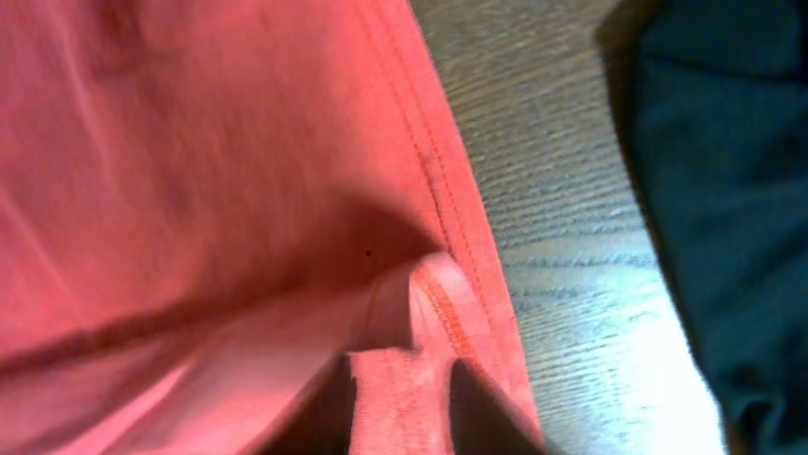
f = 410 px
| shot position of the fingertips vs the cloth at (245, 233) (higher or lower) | Lower |
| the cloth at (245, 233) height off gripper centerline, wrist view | Up by 1cm |
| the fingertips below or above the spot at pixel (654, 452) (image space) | Above |
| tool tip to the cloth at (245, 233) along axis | 5cm |
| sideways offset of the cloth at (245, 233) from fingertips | Left by 5cm |
